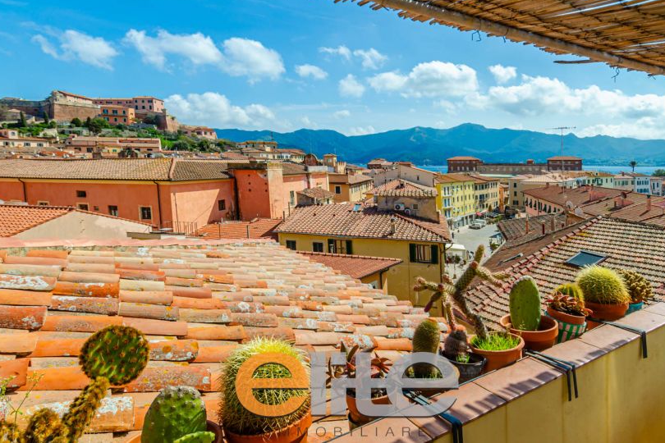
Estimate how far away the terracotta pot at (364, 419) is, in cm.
188.3
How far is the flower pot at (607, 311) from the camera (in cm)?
289.6
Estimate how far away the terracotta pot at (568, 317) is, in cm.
264.6
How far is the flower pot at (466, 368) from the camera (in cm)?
215.0
